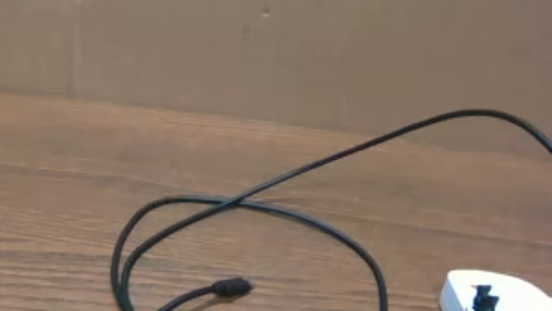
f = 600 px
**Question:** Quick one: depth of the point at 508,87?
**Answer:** About 25 inches from the camera.

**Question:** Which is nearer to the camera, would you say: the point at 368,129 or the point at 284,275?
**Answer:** The point at 284,275, I think.

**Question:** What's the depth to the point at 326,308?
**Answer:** Roughly 15 inches.

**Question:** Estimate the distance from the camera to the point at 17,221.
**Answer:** The depth is 16 inches.

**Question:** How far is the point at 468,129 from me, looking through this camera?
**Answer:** Estimated at 25 inches.

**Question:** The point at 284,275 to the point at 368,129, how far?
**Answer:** Straight line: 11 inches.

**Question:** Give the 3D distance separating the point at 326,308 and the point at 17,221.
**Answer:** roughly 9 inches

